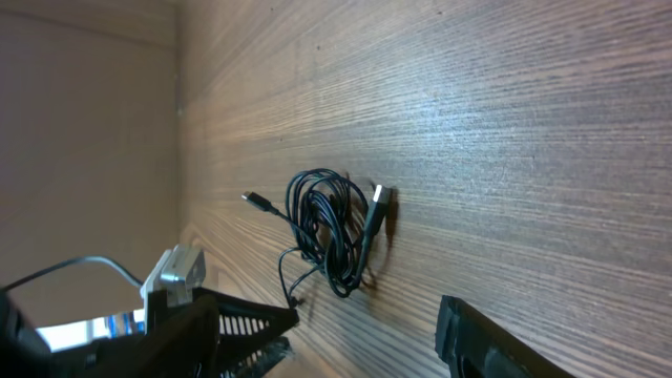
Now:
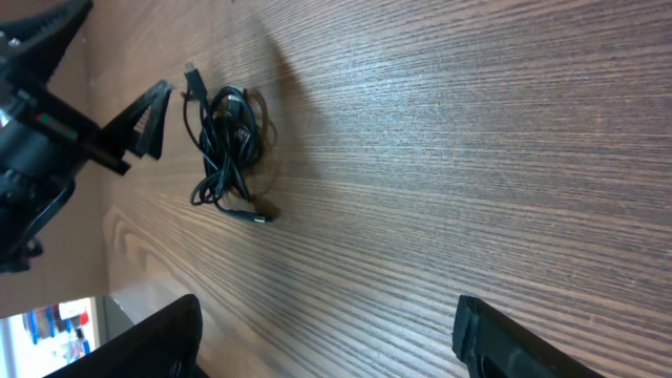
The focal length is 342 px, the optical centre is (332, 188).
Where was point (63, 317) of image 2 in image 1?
[136, 320]
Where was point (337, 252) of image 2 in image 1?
[415, 293]
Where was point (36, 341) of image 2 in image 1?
hidden
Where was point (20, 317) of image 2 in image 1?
[103, 316]
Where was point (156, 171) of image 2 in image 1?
[235, 197]
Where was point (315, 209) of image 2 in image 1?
[393, 248]
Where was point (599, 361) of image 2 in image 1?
out of view
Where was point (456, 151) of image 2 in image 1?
[550, 206]
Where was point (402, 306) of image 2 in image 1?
hidden
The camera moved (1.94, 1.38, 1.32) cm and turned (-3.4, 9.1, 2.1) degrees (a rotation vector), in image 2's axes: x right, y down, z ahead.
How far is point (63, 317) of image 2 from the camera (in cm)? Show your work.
In image 1: (136, 320)
Lens distortion: small
Corrected for the turn = (136, 320) rotated by (3.4, -9.1, -2.1) degrees = (67, 319)
Shift in x = 67 - 63 = 4 px, too small to triangulate
Depth ≈ 173.3 cm
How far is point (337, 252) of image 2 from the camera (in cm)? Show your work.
In image 1: (415, 293)
Lens distortion: small
Corrected for the turn = (415, 293) rotated by (3.4, -9.1, -2.1) degrees = (362, 267)
Shift in x = 362 - 337 = 25 px
Pixels from centre = 362 - 332 = 30 px
Depth = (focal length · move right - pixels from centre · move ahead) / shift = (342 · 1.94 - 30 · 1.32) / 25 = (663.48 - 39.6) / 25 = 623.88 / 25 = 25.0 cm
